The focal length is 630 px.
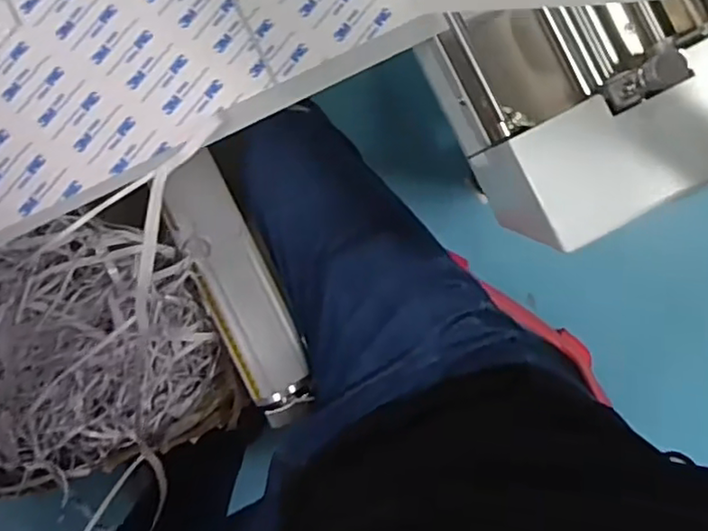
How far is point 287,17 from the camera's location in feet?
1.29

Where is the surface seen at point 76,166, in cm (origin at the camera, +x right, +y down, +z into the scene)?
(-17.3, -6.4, 40.2)

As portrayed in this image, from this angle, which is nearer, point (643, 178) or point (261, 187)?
point (643, 178)

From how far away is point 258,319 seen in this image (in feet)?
2.20

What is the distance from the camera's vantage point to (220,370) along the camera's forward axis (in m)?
0.82

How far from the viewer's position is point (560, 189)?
0.34 m

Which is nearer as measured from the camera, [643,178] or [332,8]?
[643,178]

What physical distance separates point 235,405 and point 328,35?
468 mm

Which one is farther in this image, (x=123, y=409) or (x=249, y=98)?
(x=123, y=409)

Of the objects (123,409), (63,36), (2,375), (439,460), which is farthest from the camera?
(123,409)

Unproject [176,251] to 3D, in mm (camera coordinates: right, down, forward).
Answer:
(-185, -17, 678)

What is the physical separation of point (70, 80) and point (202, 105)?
8.3 cm

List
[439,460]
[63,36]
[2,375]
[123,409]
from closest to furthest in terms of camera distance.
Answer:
[63,36] < [439,460] < [2,375] < [123,409]

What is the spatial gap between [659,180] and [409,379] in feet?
0.92

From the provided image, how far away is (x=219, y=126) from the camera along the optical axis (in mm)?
392

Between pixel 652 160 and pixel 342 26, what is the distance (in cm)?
20.6

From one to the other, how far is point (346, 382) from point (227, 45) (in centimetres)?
32.5

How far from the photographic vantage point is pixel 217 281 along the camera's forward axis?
65.2 centimetres

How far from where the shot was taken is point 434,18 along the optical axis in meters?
0.40

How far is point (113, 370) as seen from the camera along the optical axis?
742 mm

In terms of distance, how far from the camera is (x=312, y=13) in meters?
0.39

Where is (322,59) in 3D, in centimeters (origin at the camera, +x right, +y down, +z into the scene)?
(-2.0, -13.4, 39.8)

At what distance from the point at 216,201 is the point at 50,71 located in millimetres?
269
